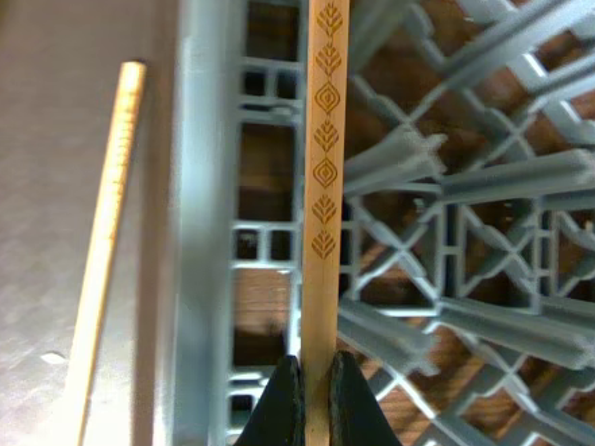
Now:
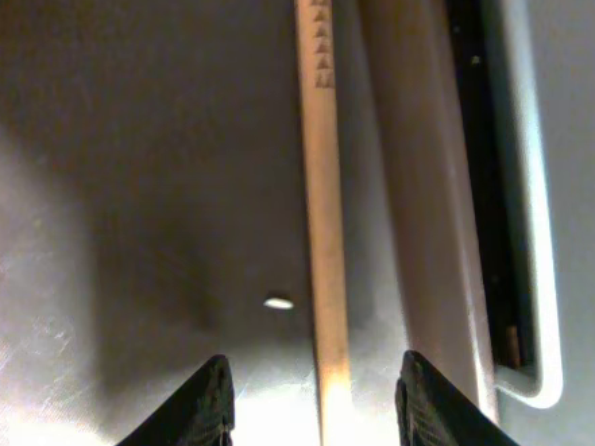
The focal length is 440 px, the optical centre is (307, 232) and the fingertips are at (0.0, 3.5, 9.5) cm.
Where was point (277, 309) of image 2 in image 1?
[50, 360]
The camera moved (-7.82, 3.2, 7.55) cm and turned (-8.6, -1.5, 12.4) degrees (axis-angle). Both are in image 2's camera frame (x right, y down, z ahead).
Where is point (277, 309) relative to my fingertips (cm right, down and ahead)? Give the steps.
Match in image 1: (50, 360)
Lens distortion: small
Without the rotation = (50, 360) rotated by (8.6, 1.5, -12.4) degrees = (99, 338)
Disparity in x = 99 − 277 = -178 px
Pixels from centre = 99 − 307 = -208 px
Depth = (focal length × move right − pixels from centre × move ahead) ÷ disparity = (440 × (-7.82) − (-208) × 7.55) ÷ (-178) = (-3440.8 − (-1570.4)) ÷ (-178) = -1870.4 ÷ (-178) = 10.5 cm
Right of the camera = (x − centre x) × depth ÷ focal length = (277 − 307) × 10.5 ÷ 440 = -0.7 cm
Down from the camera = (y − centre y) × depth ÷ focal length = (309 − 232) × 10.5 ÷ 440 = 1.8 cm
From the fingertips = (right, down, depth) − fingertips = (-0.7, 1.8, 10.5) − (0.0, 3.5, 9.5) = (-0.7, -1.7, 1.0) cm
Between the fingers? no
